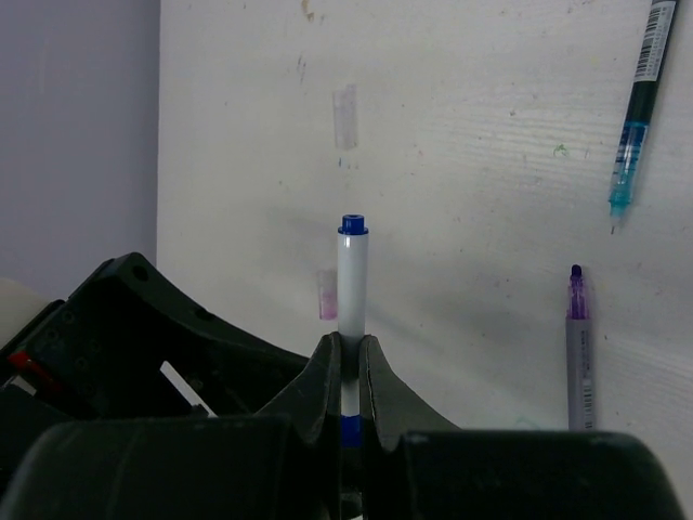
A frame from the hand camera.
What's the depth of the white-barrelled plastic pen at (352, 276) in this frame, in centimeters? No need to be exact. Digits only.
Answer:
14
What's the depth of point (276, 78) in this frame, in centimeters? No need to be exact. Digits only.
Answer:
36
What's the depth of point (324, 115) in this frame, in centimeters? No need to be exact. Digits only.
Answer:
32
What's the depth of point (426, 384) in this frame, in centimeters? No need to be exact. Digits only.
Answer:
28
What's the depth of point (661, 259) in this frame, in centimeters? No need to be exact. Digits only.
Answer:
18
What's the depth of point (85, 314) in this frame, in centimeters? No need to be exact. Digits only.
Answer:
17
